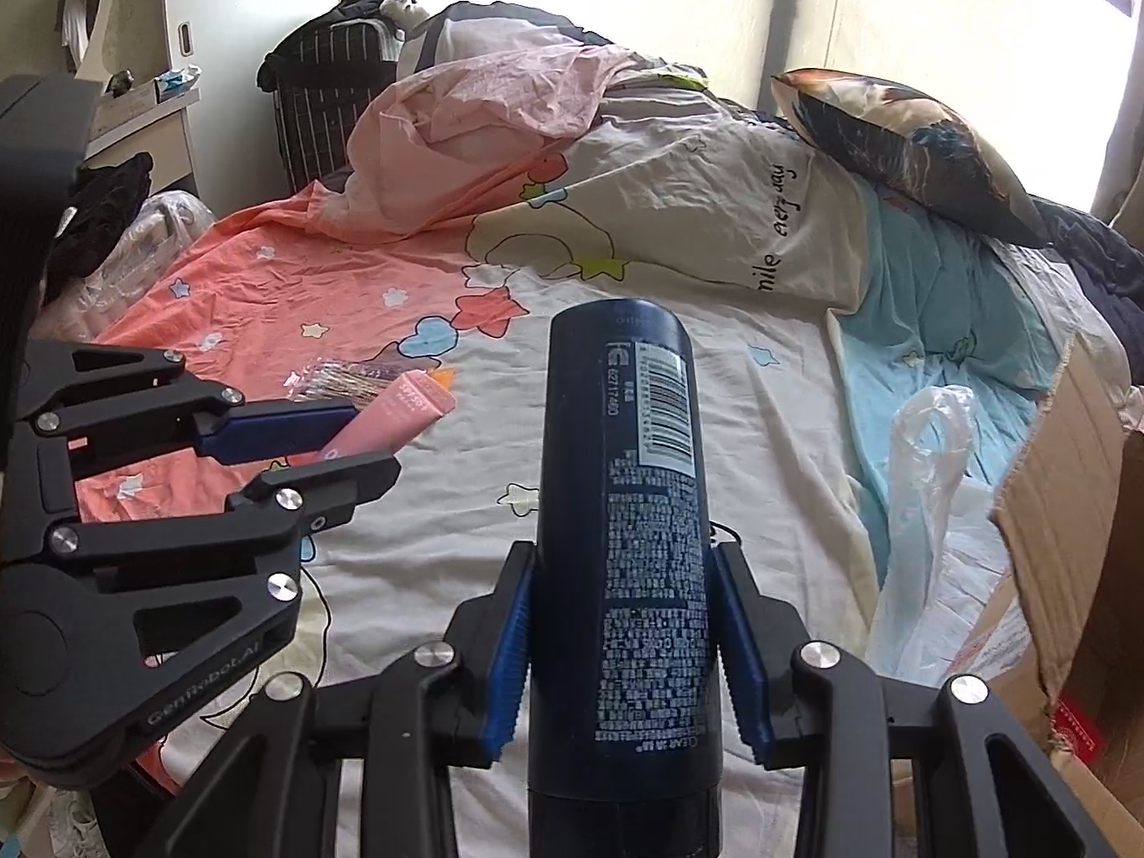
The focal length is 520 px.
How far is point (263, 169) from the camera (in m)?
0.856
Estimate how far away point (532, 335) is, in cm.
47.3
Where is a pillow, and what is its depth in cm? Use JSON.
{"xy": [886, 132], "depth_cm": 48.1}
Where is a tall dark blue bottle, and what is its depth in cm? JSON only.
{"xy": [625, 704], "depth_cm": 8.4}
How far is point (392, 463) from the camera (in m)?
0.149
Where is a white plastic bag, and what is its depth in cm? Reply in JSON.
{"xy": [928, 597], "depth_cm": 29.6}
